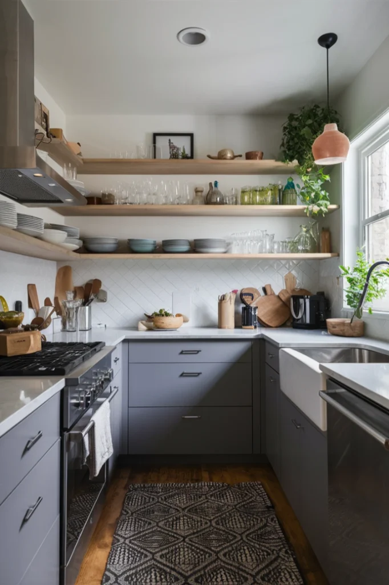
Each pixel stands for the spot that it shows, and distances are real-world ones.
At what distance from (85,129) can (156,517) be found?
2992 mm

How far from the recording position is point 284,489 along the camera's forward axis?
226cm

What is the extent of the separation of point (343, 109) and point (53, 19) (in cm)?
210

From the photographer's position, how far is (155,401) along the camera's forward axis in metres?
2.83

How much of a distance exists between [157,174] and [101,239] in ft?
2.53

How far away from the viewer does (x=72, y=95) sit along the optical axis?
10.2 feet

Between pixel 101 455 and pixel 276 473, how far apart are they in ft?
3.88

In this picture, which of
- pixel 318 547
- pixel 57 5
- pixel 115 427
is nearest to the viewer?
pixel 318 547

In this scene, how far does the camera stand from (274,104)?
3.29m

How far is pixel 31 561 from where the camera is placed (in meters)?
1.17

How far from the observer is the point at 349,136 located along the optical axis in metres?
2.96

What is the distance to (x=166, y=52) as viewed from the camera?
256cm

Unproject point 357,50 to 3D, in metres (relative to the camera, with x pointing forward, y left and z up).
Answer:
(2.54, -1.02, 1.51)

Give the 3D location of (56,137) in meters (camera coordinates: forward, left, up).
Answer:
(2.72, 0.93, 1.04)

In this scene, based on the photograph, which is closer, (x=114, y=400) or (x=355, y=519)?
(x=355, y=519)

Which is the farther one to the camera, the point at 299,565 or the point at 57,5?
the point at 57,5

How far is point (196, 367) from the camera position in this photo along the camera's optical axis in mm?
2834

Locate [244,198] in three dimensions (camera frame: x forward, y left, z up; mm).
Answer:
(3318, -412, 766)

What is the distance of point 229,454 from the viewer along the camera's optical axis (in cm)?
284

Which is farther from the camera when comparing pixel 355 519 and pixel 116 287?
pixel 116 287

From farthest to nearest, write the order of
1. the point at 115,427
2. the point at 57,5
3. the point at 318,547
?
1. the point at 115,427
2. the point at 57,5
3. the point at 318,547

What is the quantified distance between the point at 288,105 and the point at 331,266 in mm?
1350

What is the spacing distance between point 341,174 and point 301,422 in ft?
6.66
